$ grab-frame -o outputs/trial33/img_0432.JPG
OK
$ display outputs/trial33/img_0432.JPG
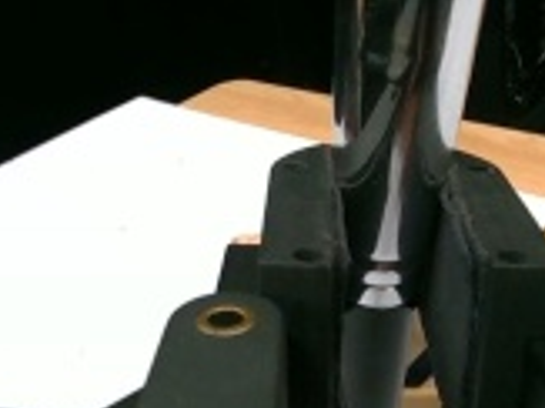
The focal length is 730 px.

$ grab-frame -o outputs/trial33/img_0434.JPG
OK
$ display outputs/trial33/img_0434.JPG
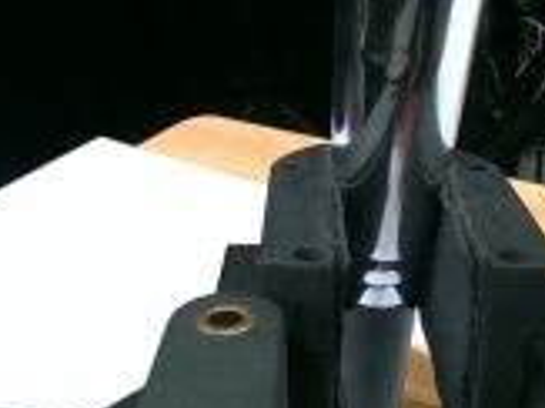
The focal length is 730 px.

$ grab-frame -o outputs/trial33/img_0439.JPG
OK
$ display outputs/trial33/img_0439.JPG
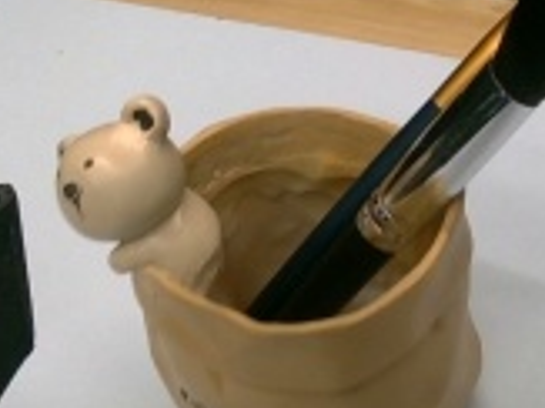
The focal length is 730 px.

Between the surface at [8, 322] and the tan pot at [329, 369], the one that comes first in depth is the surface at [8, 322].
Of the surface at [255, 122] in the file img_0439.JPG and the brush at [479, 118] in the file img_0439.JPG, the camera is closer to the brush at [479, 118] in the file img_0439.JPG.
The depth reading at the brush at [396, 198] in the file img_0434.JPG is 0.089 m.
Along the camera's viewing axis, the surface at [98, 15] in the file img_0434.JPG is 1.298 m out.
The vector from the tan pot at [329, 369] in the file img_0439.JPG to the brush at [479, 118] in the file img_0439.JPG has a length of 0.055 m.
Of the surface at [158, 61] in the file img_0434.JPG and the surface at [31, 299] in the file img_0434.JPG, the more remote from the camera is the surface at [158, 61] in the file img_0434.JPG.
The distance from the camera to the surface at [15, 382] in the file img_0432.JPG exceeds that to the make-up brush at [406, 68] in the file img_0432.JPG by 0.246 m.
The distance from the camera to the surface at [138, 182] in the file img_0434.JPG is 0.503 m.
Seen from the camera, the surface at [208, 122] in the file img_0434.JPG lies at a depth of 0.622 m.
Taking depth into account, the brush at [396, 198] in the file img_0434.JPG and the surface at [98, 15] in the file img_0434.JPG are 1.294 m apart.
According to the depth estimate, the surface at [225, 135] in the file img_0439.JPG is 0.184 m from the camera.
